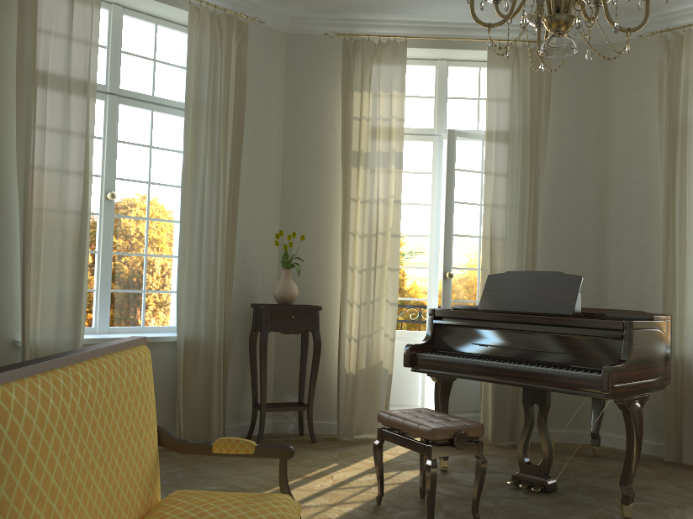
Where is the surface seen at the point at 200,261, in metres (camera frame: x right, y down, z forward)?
(-1.12, 0.02, 5.77)

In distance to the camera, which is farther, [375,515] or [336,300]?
[336,300]

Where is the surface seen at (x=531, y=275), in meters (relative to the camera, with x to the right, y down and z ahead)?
(1.22, 0.10, 4.89)

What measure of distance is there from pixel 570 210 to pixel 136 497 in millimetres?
5002

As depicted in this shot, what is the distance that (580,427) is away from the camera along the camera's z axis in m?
6.40

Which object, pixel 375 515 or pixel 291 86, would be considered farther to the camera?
pixel 291 86

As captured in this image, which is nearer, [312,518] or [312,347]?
[312,518]

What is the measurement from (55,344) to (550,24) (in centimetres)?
380

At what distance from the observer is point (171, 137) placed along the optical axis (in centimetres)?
614

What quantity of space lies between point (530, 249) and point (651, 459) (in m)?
1.93

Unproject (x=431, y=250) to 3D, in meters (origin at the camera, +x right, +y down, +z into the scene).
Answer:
(0.77, -0.08, 6.78)

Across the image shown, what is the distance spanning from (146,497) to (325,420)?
4046 mm

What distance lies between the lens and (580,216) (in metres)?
6.46

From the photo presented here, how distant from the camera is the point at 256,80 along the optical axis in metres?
6.35

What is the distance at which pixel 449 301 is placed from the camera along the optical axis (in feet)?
21.2

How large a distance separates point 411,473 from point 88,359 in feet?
11.4

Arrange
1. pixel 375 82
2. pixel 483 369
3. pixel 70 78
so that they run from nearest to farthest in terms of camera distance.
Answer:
pixel 483 369 → pixel 70 78 → pixel 375 82

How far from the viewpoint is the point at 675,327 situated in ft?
19.1

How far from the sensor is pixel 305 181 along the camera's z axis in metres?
6.53

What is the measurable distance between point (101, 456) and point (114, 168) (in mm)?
4052

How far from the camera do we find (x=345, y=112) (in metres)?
6.36

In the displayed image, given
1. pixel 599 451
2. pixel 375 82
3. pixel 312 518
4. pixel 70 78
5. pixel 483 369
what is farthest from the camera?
pixel 375 82

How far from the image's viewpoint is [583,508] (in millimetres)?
4477
